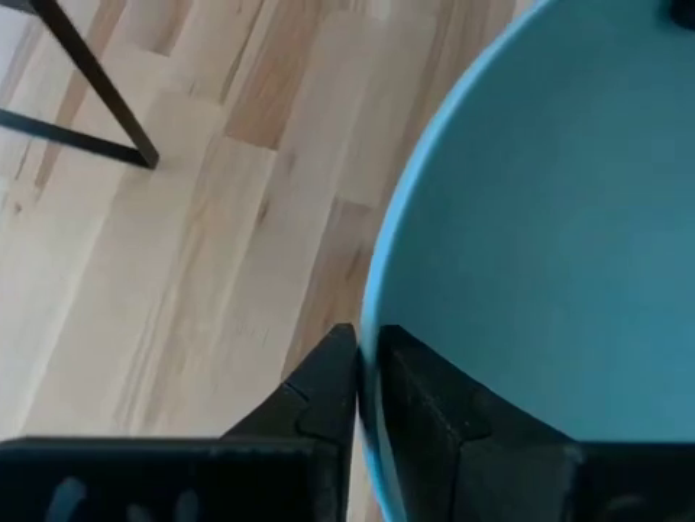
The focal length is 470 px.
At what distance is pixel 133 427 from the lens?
269 millimetres

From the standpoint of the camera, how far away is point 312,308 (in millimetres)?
294

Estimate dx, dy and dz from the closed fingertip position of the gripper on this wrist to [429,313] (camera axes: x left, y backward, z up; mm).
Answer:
(-13, -2, 8)

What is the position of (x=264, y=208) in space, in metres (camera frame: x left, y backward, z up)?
(0.054, -0.304, 0.034)

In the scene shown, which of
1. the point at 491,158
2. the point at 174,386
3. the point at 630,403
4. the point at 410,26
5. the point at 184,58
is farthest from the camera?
the point at 410,26

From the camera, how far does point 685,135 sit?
126 millimetres

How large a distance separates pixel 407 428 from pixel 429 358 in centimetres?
1.3

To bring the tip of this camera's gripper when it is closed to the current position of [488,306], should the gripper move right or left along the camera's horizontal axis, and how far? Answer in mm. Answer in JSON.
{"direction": "right", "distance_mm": 29}

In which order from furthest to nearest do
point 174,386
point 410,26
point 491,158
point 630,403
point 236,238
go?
point 410,26 > point 236,238 > point 174,386 > point 630,403 > point 491,158

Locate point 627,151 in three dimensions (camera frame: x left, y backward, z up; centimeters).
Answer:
(-7.2, -12.3, 2.8)

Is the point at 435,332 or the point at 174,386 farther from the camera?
the point at 174,386

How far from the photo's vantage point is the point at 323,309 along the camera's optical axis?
0.294 m

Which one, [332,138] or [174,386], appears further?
[332,138]

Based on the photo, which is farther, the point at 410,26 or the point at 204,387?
the point at 410,26

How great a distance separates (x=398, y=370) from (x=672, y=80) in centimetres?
10.4

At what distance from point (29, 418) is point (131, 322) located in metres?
0.078

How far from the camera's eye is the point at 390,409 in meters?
0.091

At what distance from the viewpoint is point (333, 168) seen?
31.4 cm

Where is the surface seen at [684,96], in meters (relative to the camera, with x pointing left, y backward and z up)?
(-0.086, -0.123, 0.042)

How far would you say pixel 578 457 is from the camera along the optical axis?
0.037 meters

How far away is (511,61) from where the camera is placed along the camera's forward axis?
0.101 m

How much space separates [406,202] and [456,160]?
20mm

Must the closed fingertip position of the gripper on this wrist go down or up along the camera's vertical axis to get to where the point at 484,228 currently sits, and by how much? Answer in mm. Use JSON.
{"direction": "up", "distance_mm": 28}

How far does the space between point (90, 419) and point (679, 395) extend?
284 millimetres

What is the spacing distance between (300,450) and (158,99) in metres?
0.328

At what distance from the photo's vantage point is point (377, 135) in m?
0.322

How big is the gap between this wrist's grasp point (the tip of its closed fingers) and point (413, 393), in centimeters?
3.3
